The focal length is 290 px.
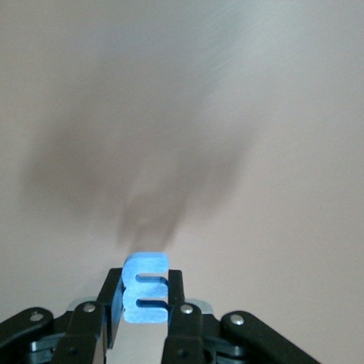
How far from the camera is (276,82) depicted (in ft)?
0.650

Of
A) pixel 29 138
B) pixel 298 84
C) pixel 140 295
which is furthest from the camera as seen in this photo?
pixel 298 84

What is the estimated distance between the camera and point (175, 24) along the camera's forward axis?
0.184 metres

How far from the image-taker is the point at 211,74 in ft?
0.626

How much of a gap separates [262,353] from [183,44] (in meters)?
0.170

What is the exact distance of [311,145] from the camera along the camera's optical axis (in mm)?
207

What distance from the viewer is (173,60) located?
0.611 ft

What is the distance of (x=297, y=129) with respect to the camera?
0.670 ft

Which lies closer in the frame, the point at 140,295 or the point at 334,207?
the point at 140,295

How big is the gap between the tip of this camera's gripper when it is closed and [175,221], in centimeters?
5.5

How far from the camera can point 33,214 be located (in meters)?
0.184

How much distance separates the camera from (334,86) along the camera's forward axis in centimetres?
20.4

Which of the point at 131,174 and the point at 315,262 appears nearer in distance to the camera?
the point at 131,174

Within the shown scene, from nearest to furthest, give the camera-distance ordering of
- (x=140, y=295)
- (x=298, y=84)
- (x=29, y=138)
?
(x=140, y=295)
(x=29, y=138)
(x=298, y=84)

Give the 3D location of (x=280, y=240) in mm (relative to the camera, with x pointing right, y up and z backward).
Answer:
(70, -41, -213)

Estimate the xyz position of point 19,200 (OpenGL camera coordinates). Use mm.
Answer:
(-105, -12, -182)

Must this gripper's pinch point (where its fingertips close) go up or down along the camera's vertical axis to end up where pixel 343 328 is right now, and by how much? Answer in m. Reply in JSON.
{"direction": "down", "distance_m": 0.048}

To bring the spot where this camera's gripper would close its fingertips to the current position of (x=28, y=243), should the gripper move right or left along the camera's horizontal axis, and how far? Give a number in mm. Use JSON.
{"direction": "left", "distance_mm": 80}

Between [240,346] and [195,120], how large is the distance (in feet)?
0.438

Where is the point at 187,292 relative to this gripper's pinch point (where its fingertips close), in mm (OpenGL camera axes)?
(24, -14, -44)

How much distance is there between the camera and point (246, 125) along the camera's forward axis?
19.9 cm

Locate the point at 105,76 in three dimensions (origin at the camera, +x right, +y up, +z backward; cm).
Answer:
(-4.8, 6.6, -18.1)

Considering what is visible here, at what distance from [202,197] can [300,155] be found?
0.073m

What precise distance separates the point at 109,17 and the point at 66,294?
0.594 feet

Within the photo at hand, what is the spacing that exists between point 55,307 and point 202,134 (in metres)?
0.154

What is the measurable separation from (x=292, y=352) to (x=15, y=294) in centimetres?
17.5

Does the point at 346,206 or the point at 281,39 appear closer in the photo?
the point at 281,39
